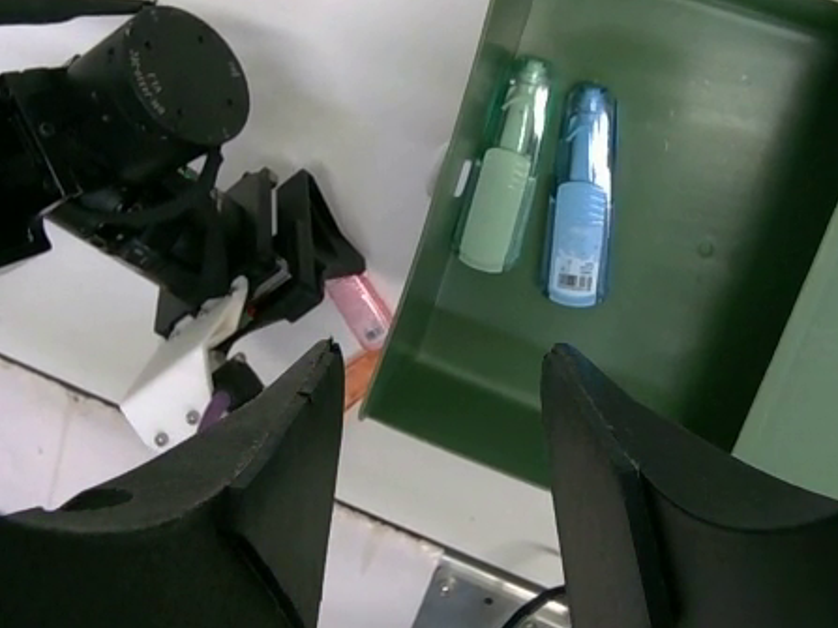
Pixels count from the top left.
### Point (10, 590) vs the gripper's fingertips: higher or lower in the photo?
In the photo, point (10, 590) appears lower than the gripper's fingertips.

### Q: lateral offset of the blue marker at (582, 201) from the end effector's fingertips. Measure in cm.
It's 5.2 cm to the right.

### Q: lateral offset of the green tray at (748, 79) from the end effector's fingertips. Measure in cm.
It's 11.3 cm to the right.

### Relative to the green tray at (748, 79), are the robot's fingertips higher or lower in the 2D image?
In the 2D image, the robot's fingertips appear lower than the green tray at (748, 79).

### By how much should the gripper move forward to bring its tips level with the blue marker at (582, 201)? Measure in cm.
Still 11.7 cm.

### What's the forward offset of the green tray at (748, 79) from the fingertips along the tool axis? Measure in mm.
Roughly 144 mm ahead of the tips.

